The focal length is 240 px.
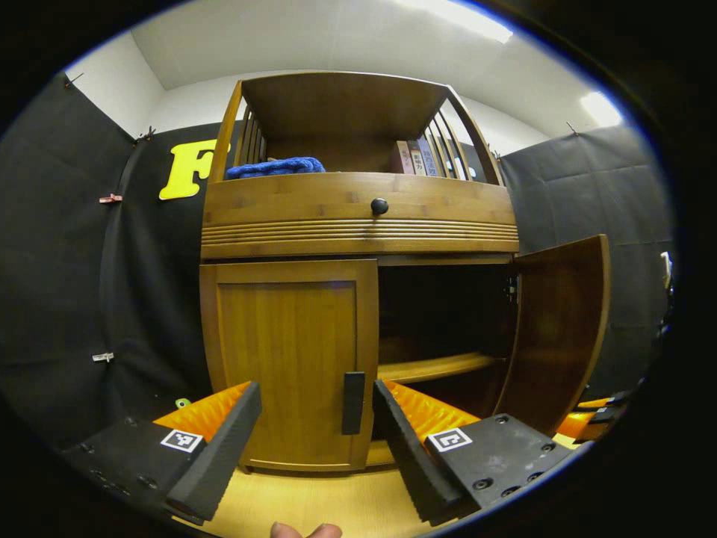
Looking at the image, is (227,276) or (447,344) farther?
(447,344)

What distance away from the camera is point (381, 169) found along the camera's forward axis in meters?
0.747

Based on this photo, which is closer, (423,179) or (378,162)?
(423,179)

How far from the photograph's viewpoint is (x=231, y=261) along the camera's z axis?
1.063ft

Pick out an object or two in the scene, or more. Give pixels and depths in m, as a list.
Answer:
- wooden shoe cabinet [361, 231]: 0.347 m
- shelf [435, 367]: 0.380 m
- dark handle [353, 403]: 0.301 m
- blue cloth [275, 167]: 0.377 m
- drawer knob [379, 206]: 0.329 m

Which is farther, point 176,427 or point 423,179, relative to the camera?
point 423,179

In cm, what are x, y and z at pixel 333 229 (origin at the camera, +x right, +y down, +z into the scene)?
(-3.5, -6.6, 34.2)

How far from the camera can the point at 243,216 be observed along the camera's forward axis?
12.78 inches

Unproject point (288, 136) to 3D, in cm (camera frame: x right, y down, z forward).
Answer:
(-21.6, -52.2, 68.0)

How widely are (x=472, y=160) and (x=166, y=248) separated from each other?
1.378m

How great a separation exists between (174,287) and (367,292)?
2.357ft

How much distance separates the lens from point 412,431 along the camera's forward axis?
81 millimetres

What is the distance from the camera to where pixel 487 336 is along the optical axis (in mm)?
443

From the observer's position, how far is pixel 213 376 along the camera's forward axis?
300 millimetres

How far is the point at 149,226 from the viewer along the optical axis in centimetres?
62.8

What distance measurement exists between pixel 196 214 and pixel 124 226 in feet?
1.221

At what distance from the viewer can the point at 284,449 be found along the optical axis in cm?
31.2

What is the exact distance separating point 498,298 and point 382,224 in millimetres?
288
